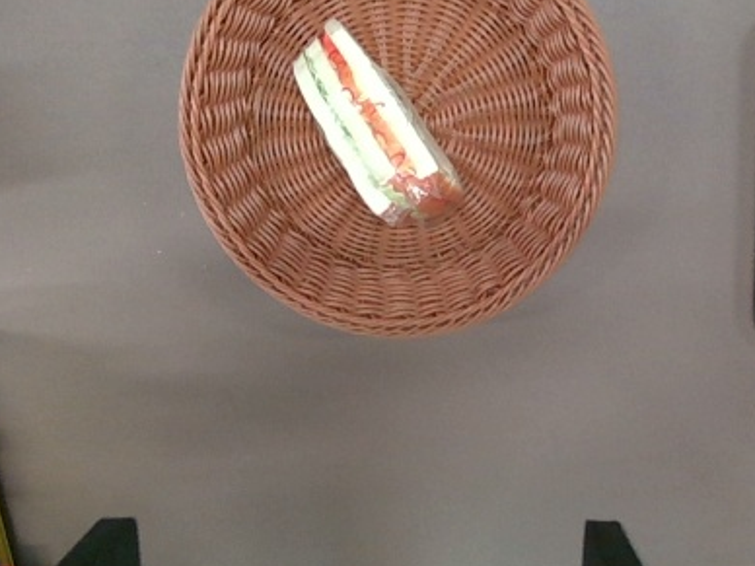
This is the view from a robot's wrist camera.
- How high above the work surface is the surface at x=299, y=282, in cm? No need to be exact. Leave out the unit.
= 4
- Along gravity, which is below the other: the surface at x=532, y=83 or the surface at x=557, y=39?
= surface at x=532, y=83
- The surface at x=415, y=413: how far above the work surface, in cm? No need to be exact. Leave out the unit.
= 0
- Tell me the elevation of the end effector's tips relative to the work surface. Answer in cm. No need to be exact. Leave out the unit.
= 43
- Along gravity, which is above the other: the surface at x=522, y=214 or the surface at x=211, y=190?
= surface at x=211, y=190
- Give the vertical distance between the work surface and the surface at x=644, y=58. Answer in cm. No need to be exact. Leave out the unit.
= 0
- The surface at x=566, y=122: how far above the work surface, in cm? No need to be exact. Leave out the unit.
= 3
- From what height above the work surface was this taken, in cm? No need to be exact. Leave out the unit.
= 57
